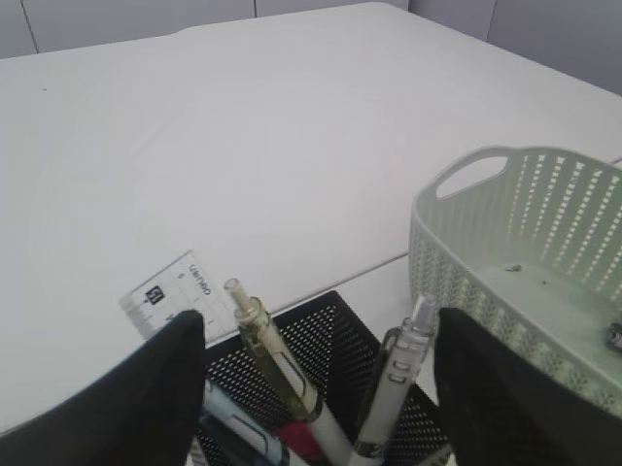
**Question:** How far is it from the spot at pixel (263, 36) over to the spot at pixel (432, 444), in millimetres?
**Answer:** 723 mm.

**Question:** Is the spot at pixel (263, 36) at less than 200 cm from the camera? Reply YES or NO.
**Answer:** YES.

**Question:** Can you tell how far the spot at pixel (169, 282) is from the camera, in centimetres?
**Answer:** 15.5 cm.

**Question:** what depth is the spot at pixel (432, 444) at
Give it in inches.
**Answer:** 6.1 in.

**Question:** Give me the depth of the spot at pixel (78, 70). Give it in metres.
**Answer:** 0.637 m.

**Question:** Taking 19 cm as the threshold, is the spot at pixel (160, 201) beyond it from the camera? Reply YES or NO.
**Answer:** YES.

